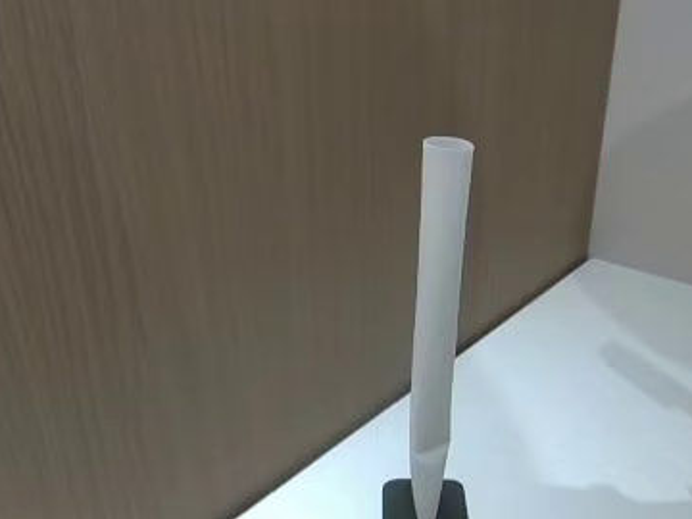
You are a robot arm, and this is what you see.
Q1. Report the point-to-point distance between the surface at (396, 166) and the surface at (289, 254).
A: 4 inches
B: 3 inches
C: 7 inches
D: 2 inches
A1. A

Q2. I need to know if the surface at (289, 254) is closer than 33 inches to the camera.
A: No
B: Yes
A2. B

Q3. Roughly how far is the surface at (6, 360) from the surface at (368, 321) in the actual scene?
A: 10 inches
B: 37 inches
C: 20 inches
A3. A

